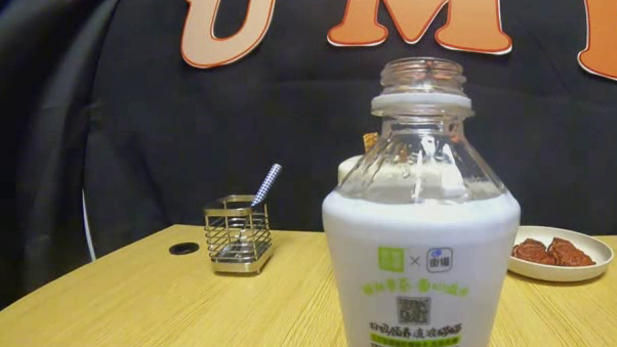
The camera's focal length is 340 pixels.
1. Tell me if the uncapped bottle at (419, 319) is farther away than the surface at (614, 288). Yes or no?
No
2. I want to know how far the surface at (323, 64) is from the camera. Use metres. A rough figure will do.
Depth: 0.60 metres.
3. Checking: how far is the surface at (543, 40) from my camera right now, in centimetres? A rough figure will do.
48 centimetres from the camera.
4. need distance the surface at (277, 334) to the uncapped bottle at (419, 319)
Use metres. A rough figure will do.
Approximately 0.22 metres.
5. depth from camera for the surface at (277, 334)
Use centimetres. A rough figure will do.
Maybe 26 centimetres.
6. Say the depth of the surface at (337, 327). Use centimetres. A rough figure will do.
I'd say 26 centimetres.
